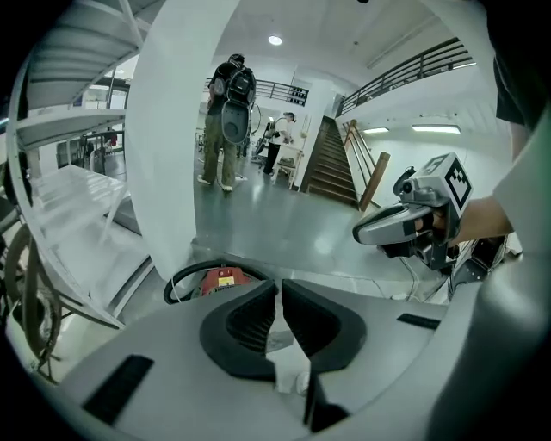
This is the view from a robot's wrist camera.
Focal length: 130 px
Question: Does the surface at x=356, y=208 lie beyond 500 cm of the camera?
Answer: nope

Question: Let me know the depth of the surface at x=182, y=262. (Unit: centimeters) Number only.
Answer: 68.5

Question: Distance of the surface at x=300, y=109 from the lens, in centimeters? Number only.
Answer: 353.8

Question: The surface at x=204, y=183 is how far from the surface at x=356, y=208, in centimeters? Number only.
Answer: 256.7

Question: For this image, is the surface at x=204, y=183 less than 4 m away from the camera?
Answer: yep

